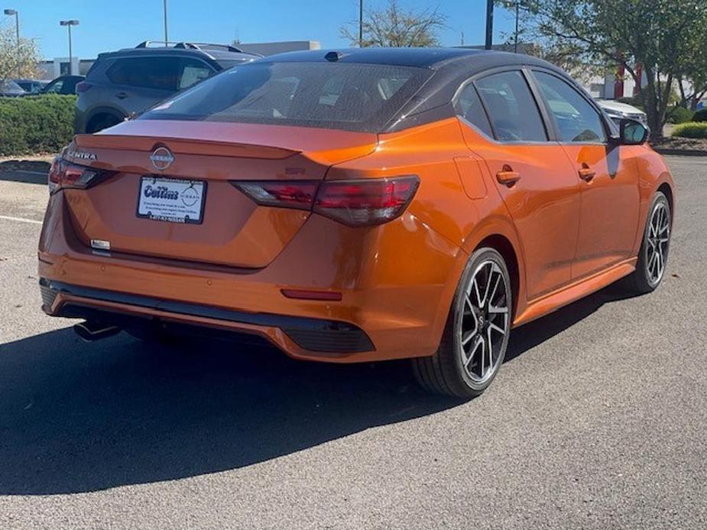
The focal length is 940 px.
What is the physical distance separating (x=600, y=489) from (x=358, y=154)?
162 centimetres

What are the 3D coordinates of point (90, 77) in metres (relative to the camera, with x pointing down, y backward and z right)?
(-2.65, -13.22, -3.71)

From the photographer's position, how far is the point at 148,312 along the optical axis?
398 cm

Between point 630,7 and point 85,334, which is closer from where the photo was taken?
point 85,334

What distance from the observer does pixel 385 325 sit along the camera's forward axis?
3.86m

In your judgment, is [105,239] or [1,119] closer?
[105,239]

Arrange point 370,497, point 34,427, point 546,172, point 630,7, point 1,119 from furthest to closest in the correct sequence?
1. point 630,7
2. point 1,119
3. point 546,172
4. point 34,427
5. point 370,497

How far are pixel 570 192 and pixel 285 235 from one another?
2.04 metres

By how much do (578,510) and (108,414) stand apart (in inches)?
83.8

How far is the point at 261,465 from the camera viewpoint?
373 centimetres

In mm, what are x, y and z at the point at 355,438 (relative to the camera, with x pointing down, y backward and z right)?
(747, -4023, 7)

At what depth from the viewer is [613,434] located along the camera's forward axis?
408cm

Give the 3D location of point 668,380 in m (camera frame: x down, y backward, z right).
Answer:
(0.60, -4.82, 1.62)

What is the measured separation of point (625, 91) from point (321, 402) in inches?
2415

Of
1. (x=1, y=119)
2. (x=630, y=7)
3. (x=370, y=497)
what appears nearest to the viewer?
(x=370, y=497)

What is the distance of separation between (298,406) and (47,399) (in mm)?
1193

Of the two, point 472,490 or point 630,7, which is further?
point 630,7

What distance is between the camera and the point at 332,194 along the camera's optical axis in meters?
3.70

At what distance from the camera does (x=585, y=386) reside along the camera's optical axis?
4.72 m

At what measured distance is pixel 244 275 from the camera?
378 cm

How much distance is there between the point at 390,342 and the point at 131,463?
45.5 inches

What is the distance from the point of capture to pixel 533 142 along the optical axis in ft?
16.4

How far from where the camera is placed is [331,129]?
4.05 meters
